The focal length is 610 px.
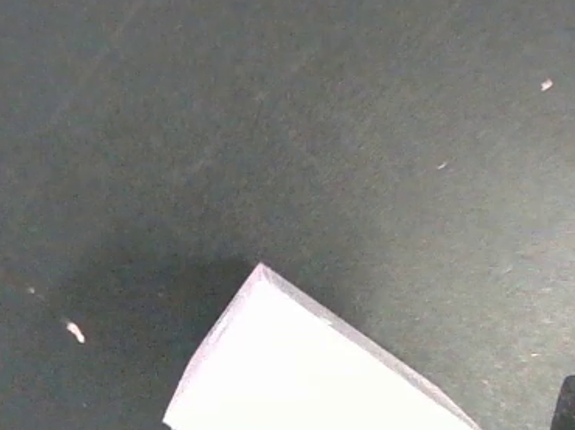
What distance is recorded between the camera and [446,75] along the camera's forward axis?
147mm

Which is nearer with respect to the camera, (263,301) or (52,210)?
(263,301)

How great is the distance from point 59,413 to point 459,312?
0.323ft

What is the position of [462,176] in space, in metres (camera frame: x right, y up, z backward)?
(0.042, 0.009, -0.148)

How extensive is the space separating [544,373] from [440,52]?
0.082 m

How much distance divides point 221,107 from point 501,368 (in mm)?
92

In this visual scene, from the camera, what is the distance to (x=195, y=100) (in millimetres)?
145

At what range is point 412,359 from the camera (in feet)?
0.483

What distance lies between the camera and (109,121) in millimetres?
144

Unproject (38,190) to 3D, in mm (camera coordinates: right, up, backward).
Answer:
(-59, 6, -143)

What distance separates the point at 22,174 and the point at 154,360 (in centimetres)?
5.4

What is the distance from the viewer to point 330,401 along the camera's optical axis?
0.099 m

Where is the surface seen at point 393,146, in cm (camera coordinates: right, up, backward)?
(2.5, 1.6, -14.7)

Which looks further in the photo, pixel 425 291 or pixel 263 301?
pixel 425 291

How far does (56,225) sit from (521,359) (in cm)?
11.6

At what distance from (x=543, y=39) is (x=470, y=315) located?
2.73 inches

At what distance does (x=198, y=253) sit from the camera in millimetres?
145

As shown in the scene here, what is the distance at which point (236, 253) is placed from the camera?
14.5 cm

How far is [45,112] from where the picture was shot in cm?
14.3

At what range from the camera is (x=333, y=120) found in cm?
14.6
